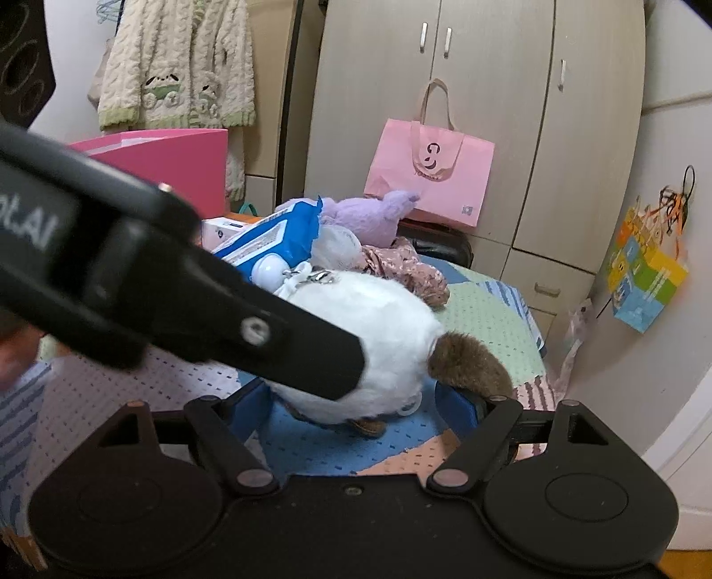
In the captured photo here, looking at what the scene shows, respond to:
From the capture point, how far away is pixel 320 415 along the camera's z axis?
0.137 m

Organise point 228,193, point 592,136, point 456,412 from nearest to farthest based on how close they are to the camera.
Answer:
point 456,412 → point 592,136 → point 228,193

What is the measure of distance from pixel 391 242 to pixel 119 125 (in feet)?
2.982

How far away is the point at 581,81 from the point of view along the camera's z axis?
62.7 centimetres

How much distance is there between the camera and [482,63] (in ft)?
2.314

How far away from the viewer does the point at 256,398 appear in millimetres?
120

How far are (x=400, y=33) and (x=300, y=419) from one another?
1.046 m

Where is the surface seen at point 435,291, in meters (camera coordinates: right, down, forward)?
(0.059, -0.012, 0.230)

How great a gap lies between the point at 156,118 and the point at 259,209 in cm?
59.5

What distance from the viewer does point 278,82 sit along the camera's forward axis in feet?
3.186

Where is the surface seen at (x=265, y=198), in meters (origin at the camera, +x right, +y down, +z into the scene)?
(-0.340, -0.436, 1.234)

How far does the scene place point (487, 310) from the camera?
0.274 m

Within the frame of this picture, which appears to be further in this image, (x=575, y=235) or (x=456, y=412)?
(x=575, y=235)

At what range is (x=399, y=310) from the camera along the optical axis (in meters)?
0.126

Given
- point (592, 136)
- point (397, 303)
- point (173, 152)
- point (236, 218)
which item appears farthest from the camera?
point (592, 136)

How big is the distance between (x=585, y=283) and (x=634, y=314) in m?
0.435

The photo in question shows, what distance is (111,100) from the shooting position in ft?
1.908

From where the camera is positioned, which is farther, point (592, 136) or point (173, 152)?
point (592, 136)

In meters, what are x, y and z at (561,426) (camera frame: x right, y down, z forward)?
(0.053, 0.030, 0.068)

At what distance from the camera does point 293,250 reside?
16.1 centimetres

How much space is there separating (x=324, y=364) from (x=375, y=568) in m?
0.049

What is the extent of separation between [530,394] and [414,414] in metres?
0.086
